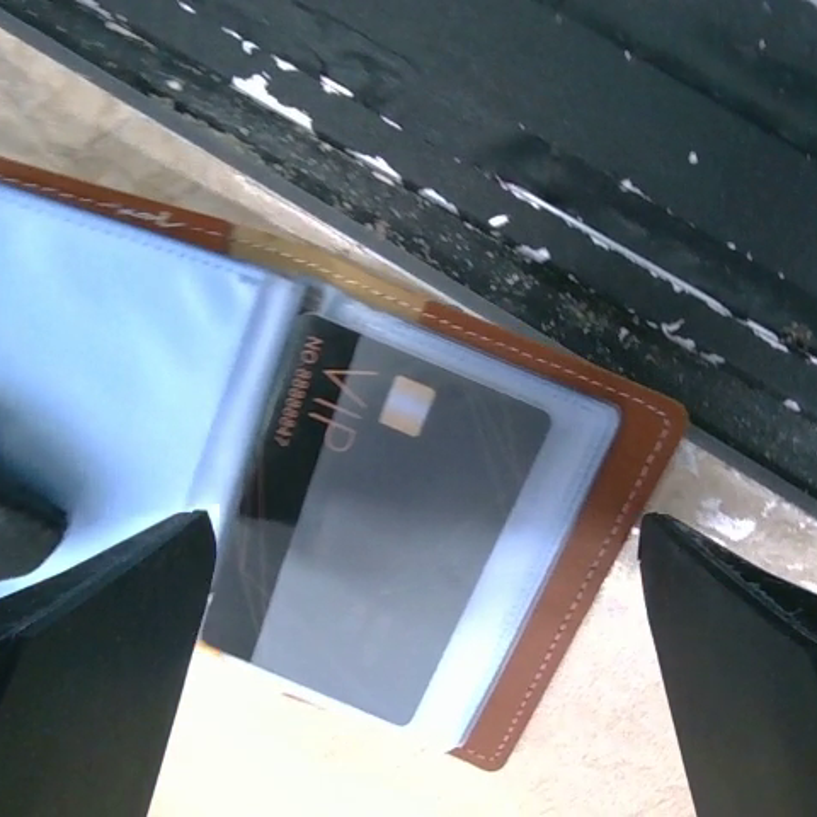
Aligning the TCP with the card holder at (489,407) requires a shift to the right.
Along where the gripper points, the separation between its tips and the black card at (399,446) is 1cm.
